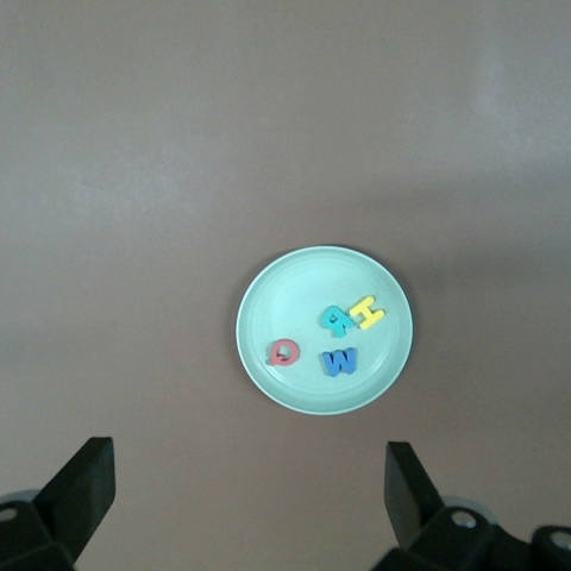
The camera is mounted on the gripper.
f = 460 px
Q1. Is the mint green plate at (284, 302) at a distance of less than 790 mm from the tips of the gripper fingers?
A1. Yes

